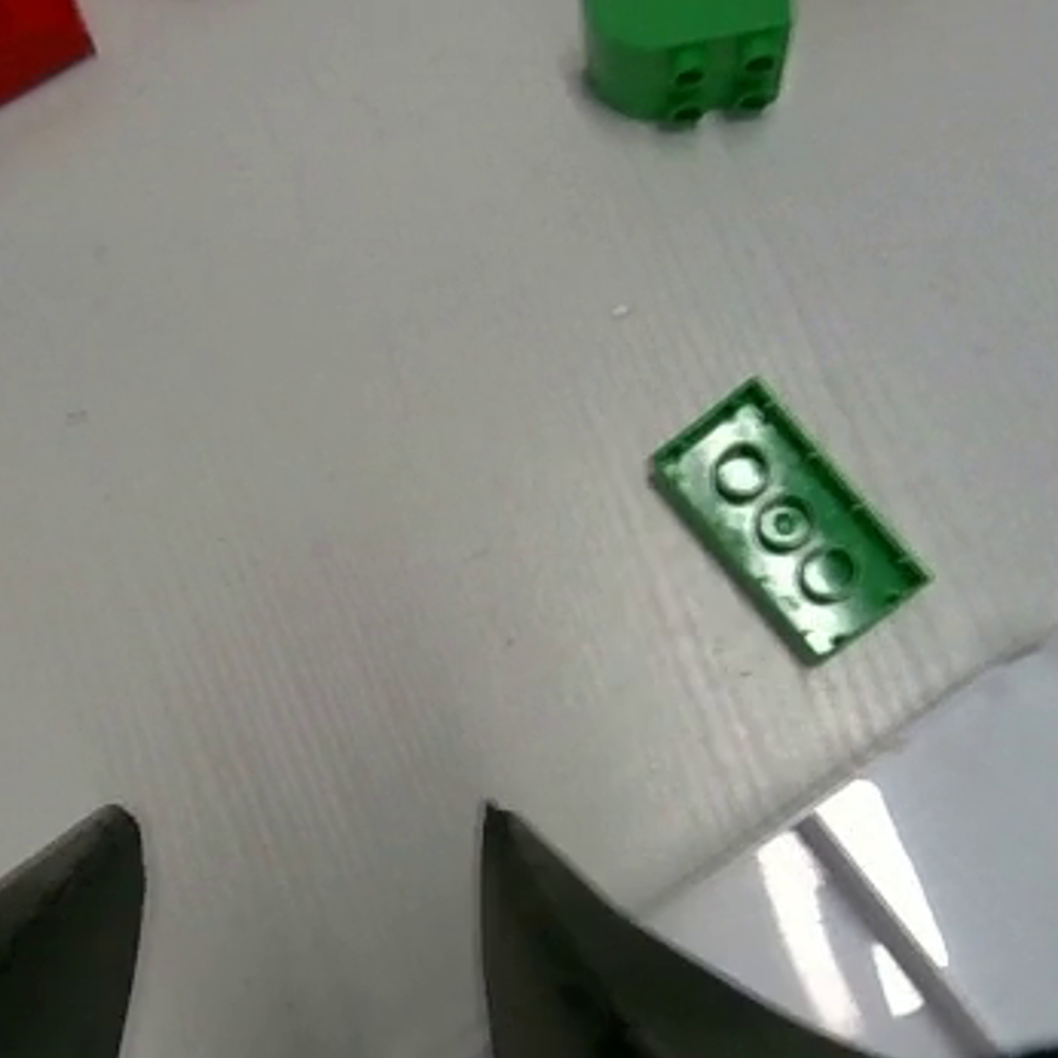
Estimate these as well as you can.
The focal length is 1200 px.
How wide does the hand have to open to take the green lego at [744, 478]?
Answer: About 1.3in, judging by the image.
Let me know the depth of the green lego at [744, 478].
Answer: The camera is 11.4in from the green lego at [744, 478].
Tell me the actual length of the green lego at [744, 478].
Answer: I'd say 2.5in.
